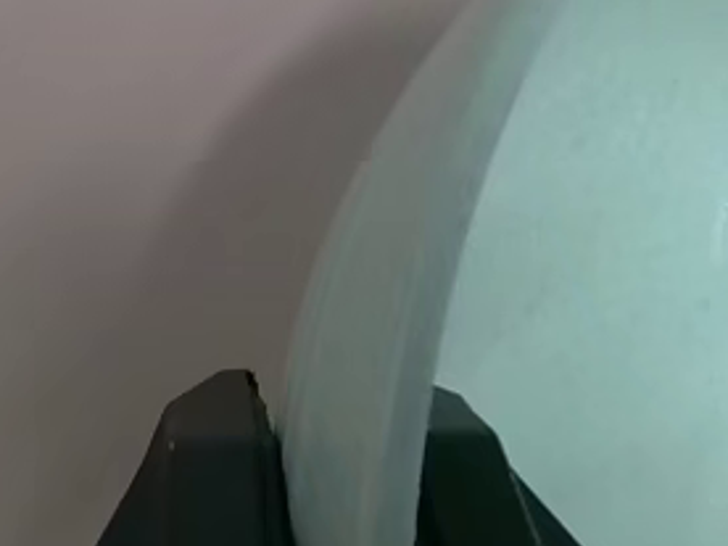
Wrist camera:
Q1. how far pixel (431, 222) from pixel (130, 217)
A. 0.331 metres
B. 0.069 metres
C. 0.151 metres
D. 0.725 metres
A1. B.

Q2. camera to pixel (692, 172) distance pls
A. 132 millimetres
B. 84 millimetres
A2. A.

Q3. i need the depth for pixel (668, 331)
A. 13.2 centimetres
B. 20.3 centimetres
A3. A.

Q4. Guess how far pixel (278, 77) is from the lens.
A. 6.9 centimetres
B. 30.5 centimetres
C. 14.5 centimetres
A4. C.

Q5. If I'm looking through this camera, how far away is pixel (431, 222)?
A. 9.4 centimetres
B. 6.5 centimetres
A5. B.

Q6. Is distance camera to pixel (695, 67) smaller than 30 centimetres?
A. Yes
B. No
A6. A.

